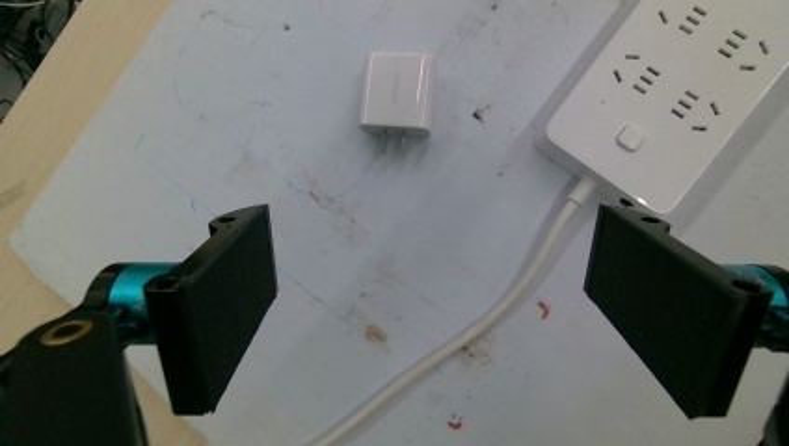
Horizontally in the image, is the charger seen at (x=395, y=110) on the left or the right of the power strip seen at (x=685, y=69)? -> left
With the gripper camera view in mind, would the charger be narrower than 7 centimeters? (Y/N) -> Y
